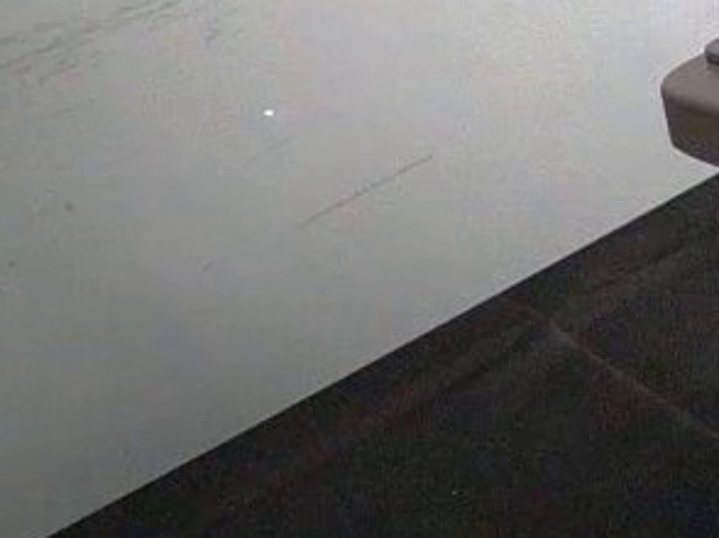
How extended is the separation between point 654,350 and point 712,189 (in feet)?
0.404

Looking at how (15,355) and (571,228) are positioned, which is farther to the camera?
(571,228)

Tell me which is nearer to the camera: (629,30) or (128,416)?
(128,416)

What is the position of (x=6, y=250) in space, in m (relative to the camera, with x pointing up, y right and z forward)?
(0.013, -0.245, 0.654)

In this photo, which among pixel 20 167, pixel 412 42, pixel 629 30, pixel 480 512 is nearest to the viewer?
pixel 480 512

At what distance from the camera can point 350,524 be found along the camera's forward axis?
0.376 m

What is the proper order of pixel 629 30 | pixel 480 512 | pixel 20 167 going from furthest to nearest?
pixel 629 30 > pixel 20 167 > pixel 480 512

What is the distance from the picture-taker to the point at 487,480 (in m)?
0.368

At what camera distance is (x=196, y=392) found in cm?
74.5

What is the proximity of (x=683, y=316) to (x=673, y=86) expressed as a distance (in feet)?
0.792

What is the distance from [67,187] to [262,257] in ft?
0.512

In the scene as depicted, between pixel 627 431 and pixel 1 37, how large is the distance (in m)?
0.463

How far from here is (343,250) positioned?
754mm

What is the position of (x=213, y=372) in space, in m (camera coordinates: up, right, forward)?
(-0.080, -0.113, 0.745)

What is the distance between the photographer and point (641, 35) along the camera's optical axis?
79.3 cm

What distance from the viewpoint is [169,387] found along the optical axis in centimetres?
73.6

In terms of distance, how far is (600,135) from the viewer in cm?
81.1

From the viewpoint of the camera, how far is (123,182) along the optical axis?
67.0cm

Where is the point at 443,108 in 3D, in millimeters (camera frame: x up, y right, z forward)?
(124, 64, 746)

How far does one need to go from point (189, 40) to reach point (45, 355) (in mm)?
249

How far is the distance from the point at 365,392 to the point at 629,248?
13.9 cm

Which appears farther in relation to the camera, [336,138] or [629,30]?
[629,30]

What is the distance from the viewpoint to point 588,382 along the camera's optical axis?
39.0cm
